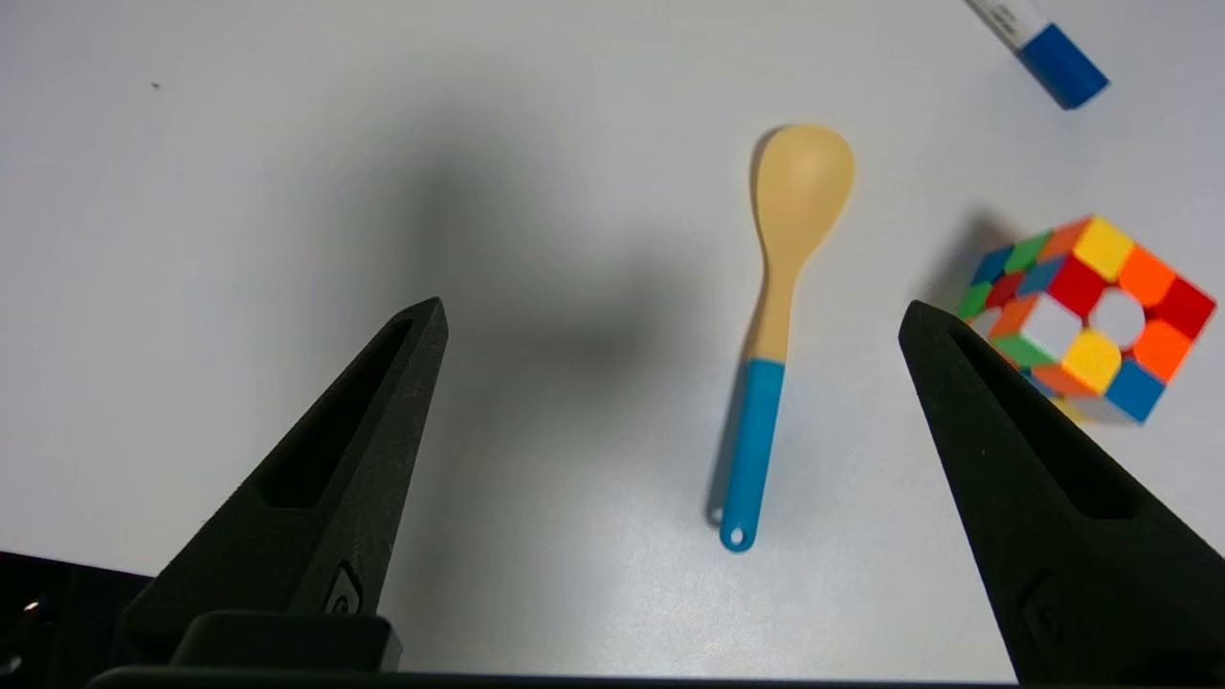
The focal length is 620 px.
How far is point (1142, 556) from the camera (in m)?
0.066
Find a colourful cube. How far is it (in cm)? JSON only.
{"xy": [1087, 317], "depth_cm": 21.7}
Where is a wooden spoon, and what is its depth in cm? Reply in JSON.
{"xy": [785, 288], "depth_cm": 26.2}
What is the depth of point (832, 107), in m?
0.275
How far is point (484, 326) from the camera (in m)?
0.261
